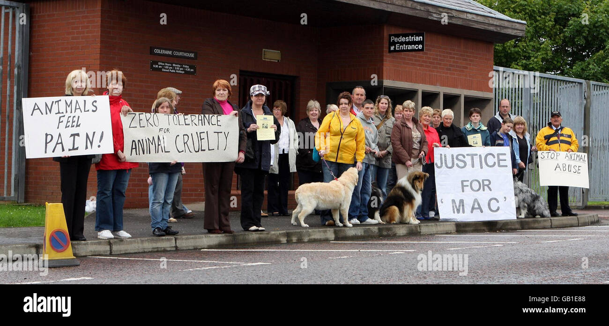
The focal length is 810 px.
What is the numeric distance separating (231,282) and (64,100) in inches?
143

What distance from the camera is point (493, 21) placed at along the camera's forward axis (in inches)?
762

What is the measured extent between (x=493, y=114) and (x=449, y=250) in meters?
10.6

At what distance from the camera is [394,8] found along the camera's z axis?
16953 millimetres

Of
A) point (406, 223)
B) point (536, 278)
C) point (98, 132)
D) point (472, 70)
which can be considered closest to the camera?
point (536, 278)

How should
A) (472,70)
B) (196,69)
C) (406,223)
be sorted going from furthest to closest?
1. (472,70)
2. (196,69)
3. (406,223)

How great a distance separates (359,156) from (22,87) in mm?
6675

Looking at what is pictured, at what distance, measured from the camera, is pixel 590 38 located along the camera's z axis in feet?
131

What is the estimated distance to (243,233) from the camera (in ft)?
37.7

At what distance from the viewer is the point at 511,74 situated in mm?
20328

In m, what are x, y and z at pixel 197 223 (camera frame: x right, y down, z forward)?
(-1.72, 0.98, 13.12)

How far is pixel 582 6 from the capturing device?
41.2 meters

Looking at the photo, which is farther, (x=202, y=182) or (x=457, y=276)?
(x=202, y=182)

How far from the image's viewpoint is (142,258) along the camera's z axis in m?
9.71

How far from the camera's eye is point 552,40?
4075 centimetres

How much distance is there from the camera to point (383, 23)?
17750 millimetres

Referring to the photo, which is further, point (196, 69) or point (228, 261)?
point (196, 69)

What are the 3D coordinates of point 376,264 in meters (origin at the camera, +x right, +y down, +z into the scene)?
(0.82, 1.16, 9.23)

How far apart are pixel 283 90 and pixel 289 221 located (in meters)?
4.91

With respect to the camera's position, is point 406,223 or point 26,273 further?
point 406,223

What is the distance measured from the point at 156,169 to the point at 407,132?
4.99m

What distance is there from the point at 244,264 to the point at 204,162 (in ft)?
7.86

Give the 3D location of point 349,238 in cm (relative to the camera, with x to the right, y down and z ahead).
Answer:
(69, 116, 1253)
